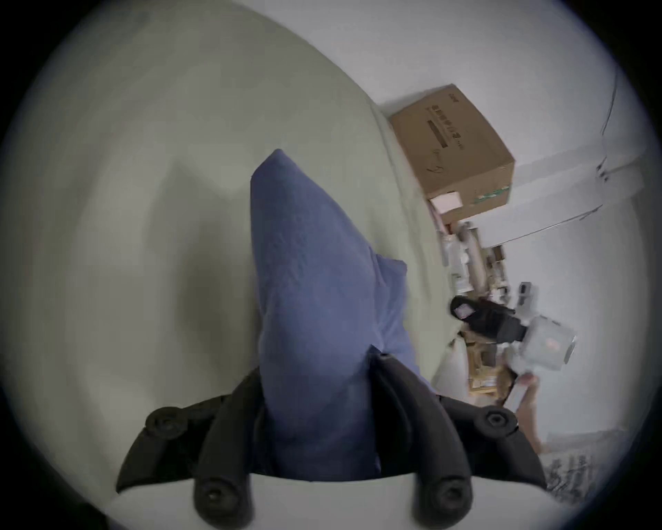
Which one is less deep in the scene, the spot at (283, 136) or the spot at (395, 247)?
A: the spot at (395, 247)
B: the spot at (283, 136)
B
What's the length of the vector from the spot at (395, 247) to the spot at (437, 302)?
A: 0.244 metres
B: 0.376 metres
A
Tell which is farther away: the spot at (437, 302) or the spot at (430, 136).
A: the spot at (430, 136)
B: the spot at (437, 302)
A
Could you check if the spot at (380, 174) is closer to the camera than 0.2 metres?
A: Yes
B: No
B
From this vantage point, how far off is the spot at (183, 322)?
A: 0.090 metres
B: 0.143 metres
A
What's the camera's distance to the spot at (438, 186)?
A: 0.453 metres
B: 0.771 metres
B
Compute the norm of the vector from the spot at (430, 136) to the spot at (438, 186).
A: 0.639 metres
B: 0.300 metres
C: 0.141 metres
B
